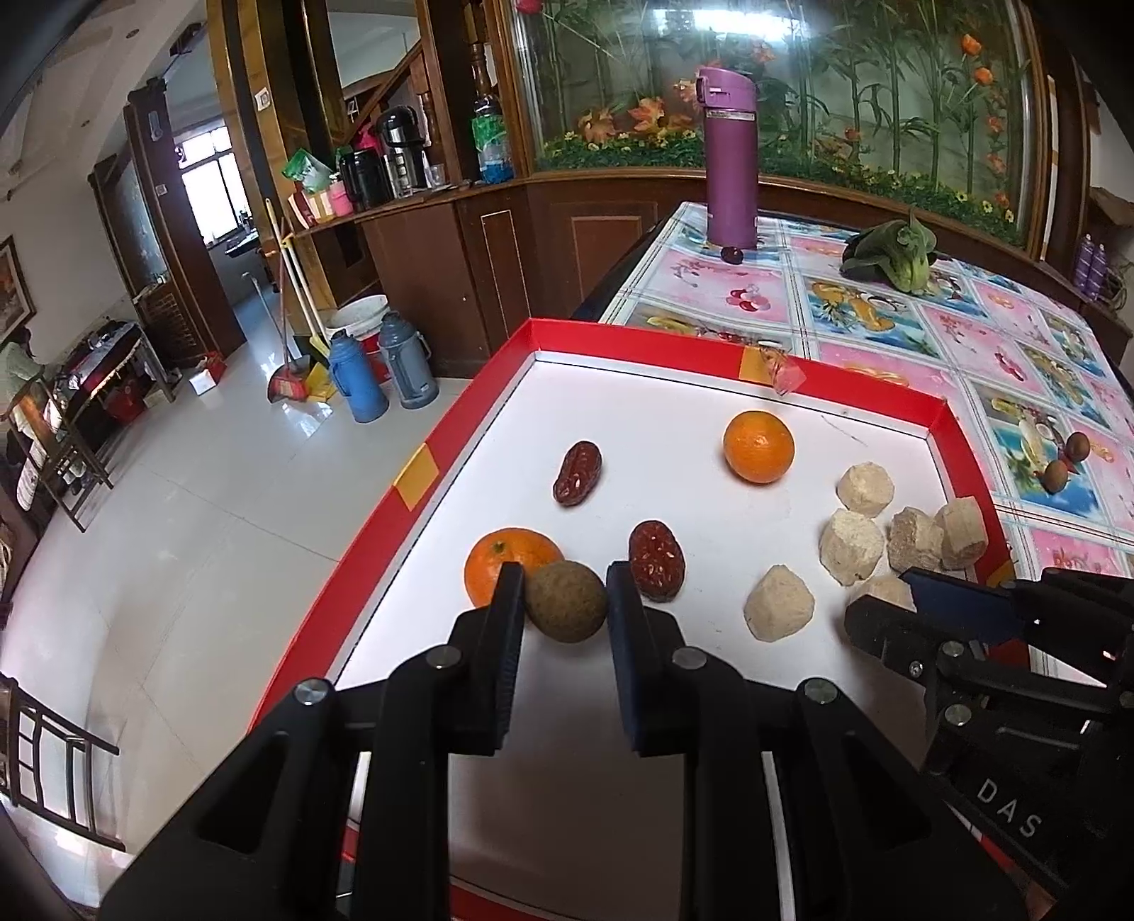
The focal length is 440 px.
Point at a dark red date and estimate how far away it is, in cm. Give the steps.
Pixel: (658, 560)
Edges: (643, 521), (670, 601)
Apparent size = √((670 − 643)² + (601 − 521)²) = 84 px
True size ≈ 3.0 cm
Distance from the camera = focal length × true size / apparent size = 440 × 3.0 / 84 = 15.7 cm
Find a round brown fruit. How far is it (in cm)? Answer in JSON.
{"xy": [565, 601], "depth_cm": 10.5}
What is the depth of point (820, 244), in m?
0.445
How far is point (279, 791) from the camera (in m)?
0.039
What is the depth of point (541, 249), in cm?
135.4
